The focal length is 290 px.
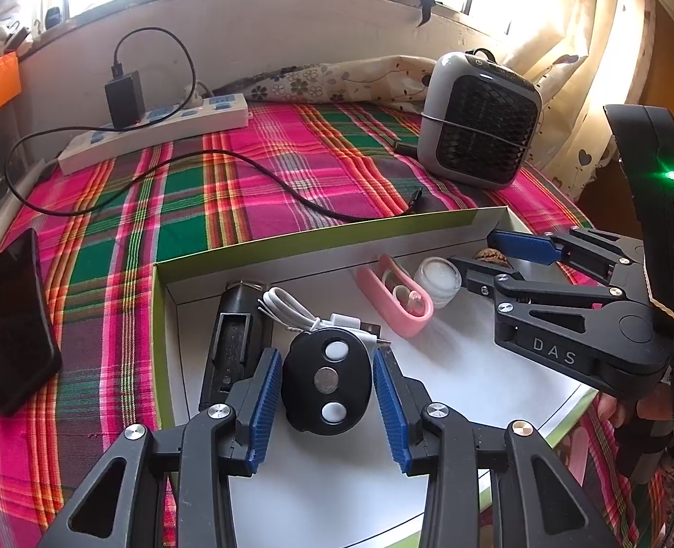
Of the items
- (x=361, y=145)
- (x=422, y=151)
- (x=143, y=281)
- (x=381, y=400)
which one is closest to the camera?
(x=381, y=400)

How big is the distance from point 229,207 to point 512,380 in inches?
8.80

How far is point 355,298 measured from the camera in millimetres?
163

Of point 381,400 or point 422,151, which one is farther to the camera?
point 422,151

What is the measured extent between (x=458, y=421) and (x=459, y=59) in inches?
10.54

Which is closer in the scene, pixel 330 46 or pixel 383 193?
pixel 383 193

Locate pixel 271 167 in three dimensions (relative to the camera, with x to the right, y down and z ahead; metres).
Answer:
(-0.058, -0.096, 0.244)

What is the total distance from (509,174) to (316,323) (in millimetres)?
257

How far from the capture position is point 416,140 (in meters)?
0.336

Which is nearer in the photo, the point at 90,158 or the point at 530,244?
the point at 530,244

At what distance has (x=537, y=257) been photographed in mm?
161

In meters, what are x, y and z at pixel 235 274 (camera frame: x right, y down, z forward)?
(-0.053, 0.000, 0.145)

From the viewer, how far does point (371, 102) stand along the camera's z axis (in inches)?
15.87

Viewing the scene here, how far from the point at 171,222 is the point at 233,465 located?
180 millimetres

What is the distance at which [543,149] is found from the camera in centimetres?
54.5

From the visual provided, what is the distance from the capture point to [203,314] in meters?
0.144

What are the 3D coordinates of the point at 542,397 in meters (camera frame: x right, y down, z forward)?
(0.130, 0.075, 0.136)

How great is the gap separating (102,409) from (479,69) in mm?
358

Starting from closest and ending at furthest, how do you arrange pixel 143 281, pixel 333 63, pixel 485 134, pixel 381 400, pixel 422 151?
pixel 381 400, pixel 143 281, pixel 485 134, pixel 422 151, pixel 333 63

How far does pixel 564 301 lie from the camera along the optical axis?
0.101 meters

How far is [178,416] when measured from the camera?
0.316ft

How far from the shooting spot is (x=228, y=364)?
0.109 m

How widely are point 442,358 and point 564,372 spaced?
71mm
